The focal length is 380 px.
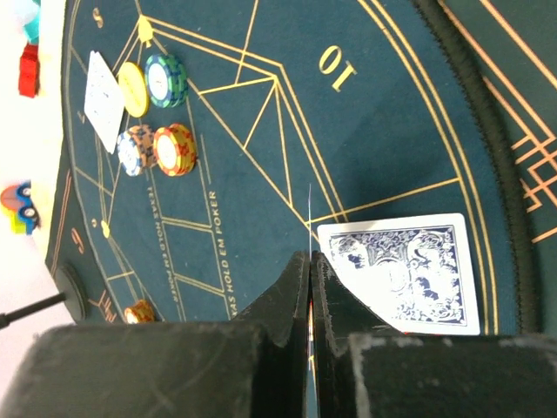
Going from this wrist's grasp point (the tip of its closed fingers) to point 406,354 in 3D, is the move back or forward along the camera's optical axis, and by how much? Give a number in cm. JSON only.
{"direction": "back", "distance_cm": 11.5}

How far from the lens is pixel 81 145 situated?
1.655 feet

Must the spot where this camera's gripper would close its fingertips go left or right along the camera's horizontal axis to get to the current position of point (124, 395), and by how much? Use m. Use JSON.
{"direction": "left", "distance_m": 0.025}

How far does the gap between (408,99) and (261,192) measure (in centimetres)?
12.9

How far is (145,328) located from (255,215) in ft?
0.83

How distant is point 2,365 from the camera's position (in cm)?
78.2

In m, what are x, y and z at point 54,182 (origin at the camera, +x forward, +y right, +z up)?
(0.650, -0.364, 0.043)

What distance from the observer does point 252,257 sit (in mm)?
305

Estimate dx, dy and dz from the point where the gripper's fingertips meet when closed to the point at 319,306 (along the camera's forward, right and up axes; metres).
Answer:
(-0.058, -0.002, 0.005)

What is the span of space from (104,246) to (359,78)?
1.537ft

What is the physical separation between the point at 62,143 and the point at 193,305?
12.97 inches

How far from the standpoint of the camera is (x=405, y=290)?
20.8 centimetres

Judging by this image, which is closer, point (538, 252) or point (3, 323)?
point (538, 252)

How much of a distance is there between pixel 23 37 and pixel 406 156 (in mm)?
565

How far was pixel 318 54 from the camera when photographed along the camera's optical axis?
208mm

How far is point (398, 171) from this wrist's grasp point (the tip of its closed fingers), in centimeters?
8.3

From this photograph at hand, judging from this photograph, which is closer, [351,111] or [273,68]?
[351,111]

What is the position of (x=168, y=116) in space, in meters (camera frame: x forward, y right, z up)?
(0.335, -0.094, 0.079)

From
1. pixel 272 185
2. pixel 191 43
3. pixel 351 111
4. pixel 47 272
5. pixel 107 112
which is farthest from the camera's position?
pixel 47 272

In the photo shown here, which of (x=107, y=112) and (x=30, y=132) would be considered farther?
(x=30, y=132)

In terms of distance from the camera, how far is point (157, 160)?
364mm

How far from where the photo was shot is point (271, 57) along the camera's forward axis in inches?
9.17

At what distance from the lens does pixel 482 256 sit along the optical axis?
0.17 meters

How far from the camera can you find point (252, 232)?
0.972 feet

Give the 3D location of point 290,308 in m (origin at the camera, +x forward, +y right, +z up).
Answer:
(0.088, 0.003, -0.023)

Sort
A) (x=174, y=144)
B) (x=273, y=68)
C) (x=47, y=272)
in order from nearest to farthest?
(x=273, y=68)
(x=174, y=144)
(x=47, y=272)

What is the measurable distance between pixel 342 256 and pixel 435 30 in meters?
0.14
